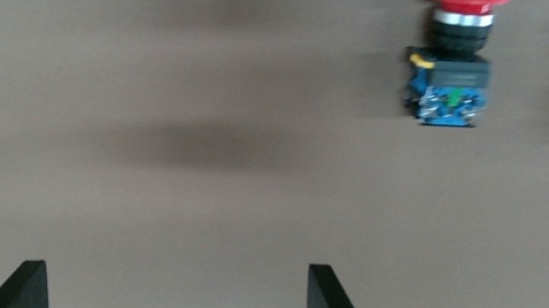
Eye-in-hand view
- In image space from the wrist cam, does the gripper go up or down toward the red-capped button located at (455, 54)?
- Up
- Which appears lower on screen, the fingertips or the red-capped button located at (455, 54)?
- The fingertips
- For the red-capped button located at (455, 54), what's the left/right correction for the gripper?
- Right by 15.0 cm
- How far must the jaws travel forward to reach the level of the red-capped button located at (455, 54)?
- Around 9.5 cm
